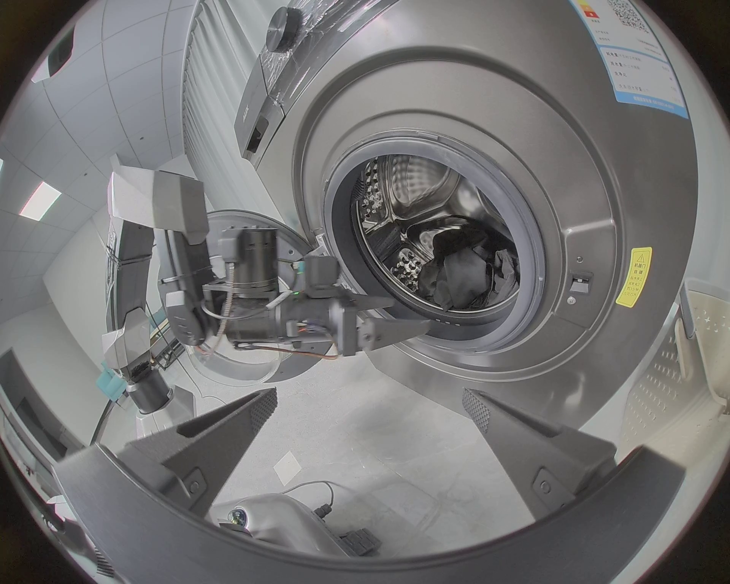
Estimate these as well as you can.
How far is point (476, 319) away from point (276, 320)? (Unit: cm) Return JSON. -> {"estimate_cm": 29.8}
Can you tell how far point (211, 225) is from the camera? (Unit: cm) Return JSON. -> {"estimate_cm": 29.9}
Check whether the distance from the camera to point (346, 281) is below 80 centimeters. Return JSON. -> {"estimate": true}
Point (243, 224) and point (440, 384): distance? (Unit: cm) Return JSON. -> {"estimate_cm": 52.1}
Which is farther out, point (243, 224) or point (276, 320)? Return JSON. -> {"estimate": "point (243, 224)"}
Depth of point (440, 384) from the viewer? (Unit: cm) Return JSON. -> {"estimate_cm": 40.5}
